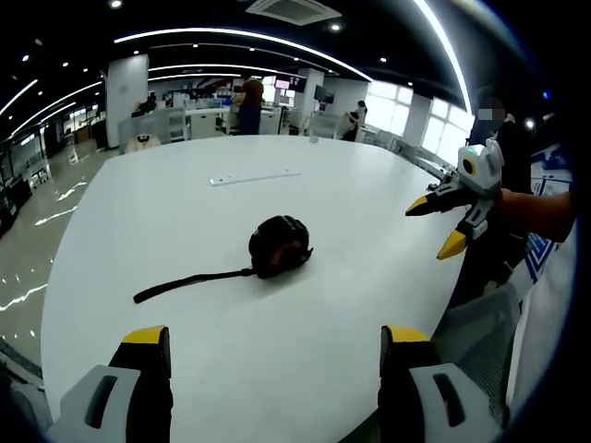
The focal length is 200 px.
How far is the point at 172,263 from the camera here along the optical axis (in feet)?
0.919

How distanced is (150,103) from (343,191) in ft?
12.159

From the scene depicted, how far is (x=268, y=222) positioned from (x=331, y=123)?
11.783 ft

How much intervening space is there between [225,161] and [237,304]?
1.809ft

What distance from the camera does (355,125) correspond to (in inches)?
126.22

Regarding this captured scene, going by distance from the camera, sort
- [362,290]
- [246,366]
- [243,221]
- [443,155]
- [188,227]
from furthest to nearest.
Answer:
1. [443,155]
2. [243,221]
3. [188,227]
4. [362,290]
5. [246,366]

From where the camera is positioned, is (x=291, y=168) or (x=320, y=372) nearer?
(x=320, y=372)

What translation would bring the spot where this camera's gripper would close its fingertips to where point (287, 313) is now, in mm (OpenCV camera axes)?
(1, 50, 135)

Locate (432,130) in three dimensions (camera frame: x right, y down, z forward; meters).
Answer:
(3.844, -2.666, 3.442)

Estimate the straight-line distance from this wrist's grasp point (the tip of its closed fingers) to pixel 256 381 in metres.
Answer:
0.127

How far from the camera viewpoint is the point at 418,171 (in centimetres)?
130.6

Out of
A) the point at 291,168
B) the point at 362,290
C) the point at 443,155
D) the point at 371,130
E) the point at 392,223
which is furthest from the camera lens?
the point at 371,130

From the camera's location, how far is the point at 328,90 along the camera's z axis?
3549mm

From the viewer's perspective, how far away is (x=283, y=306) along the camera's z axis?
0.846 feet

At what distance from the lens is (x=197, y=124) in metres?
2.531

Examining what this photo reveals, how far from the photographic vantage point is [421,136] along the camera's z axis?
374.6 cm

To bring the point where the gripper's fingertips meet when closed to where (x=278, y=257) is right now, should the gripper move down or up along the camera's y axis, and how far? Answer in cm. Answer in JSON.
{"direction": "up", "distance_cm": 2.7}

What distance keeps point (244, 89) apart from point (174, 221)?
293.5 centimetres

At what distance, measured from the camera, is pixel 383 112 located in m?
4.519

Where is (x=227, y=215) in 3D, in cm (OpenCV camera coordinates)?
(-11.9, -3.8, 40.1)

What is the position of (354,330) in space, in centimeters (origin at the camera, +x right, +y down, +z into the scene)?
(9.8, 13.6, 23.8)

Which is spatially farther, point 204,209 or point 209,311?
point 204,209

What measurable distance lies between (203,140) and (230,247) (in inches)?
32.45

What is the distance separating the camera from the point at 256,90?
235.6 cm

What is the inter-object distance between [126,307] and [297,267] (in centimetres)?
28.1

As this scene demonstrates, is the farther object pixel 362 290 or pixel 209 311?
pixel 362 290

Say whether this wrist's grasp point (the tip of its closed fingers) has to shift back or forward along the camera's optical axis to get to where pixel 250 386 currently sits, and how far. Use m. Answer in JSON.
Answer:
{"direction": "forward", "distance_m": 0.052}
